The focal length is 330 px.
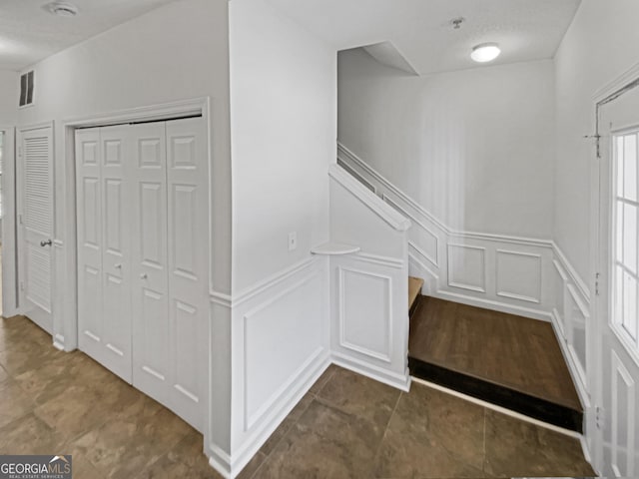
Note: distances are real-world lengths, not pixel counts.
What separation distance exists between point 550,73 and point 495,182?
0.99 metres

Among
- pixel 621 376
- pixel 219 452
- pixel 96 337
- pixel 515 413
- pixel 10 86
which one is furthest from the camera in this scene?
pixel 10 86

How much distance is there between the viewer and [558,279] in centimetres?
279

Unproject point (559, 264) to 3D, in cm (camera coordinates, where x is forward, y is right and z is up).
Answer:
(270, 197, -21)

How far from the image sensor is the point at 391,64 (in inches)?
132

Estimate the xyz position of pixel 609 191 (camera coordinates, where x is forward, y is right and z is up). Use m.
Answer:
(1.57, 1.39, 0.23)

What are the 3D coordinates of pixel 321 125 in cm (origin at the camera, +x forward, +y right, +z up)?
(246, 2, 86)

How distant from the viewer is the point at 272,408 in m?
2.02

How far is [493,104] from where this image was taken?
3105mm

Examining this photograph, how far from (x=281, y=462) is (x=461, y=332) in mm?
1841

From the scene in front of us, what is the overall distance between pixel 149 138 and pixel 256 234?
2.98 ft

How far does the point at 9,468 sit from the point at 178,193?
169cm

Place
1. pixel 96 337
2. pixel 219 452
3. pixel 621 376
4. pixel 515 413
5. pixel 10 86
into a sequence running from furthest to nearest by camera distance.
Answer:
pixel 10 86, pixel 96 337, pixel 515 413, pixel 219 452, pixel 621 376

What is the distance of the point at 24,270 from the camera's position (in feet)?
10.9

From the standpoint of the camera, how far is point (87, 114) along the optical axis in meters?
2.33

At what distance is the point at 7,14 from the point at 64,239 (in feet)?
5.00

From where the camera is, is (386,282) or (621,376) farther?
(386,282)

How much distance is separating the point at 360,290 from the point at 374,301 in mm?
136

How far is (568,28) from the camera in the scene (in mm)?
2244

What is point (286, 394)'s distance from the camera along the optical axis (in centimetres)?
216

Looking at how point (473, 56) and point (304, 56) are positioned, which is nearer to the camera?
point (304, 56)

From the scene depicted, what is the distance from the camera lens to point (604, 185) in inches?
63.5

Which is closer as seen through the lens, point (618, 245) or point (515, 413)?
point (618, 245)
